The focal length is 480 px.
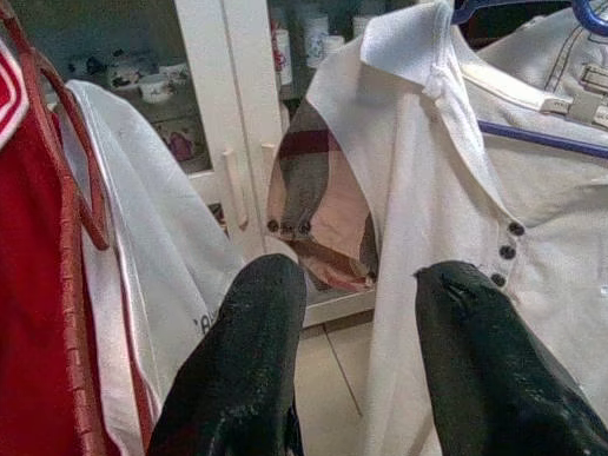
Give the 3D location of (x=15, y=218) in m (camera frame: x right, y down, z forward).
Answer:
(-0.119, -0.004, 0.203)

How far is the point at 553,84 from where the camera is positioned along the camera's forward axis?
1.078 feet

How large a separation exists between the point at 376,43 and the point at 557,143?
5.14 inches

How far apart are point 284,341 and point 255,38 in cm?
72.6

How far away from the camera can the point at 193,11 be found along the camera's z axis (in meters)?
0.685

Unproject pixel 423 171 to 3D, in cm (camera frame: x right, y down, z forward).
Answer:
(8.6, -4.1, 34.5)

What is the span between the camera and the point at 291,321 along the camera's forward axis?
79mm

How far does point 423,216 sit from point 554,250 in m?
0.094

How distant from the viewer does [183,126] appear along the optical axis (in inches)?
33.91

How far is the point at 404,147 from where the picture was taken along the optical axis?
0.341 metres

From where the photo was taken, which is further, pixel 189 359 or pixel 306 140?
pixel 306 140

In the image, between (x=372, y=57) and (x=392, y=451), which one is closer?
(x=372, y=57)

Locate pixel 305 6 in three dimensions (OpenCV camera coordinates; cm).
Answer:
(0.4, -39.3, 86.5)

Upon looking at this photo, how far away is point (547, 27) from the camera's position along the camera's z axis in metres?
0.336

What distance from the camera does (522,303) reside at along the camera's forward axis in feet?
1.167

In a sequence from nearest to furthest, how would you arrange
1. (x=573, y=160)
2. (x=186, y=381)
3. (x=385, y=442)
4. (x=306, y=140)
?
(x=186, y=381) → (x=573, y=160) → (x=306, y=140) → (x=385, y=442)

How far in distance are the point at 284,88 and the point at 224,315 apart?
2.721 ft

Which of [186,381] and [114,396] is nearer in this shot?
[186,381]

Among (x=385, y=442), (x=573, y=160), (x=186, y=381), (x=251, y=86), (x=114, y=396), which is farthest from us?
(x=251, y=86)

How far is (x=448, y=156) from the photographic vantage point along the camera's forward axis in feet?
1.071

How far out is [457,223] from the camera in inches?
13.85

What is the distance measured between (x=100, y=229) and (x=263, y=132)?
63.1cm

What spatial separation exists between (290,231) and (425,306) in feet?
1.094
